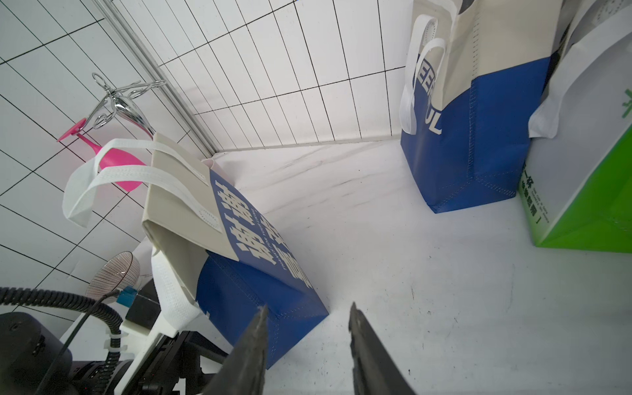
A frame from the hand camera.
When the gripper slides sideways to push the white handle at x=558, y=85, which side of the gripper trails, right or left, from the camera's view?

left

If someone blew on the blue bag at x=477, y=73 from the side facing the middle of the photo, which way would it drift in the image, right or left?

right

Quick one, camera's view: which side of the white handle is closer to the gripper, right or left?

left

